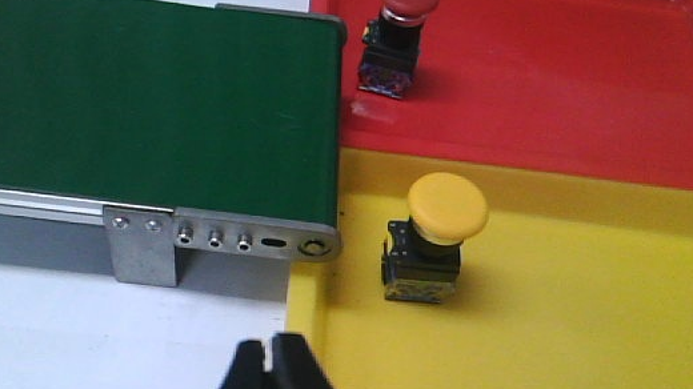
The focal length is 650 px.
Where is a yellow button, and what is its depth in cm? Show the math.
Position in the image: (448, 208)
Edges: (431, 173), (464, 239)
Span in the image = √((464 − 431)² + (239 − 173)²) = 74 px
Real span ≈ 3.7 cm
Distance from the camera = focal length × real span / span in the image = 650 × 3.7 / 74 = 32.5 cm
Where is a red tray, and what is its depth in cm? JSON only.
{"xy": [557, 65], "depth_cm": 48.9}
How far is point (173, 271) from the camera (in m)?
0.346
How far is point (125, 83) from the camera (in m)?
0.351
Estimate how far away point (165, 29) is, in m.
0.377
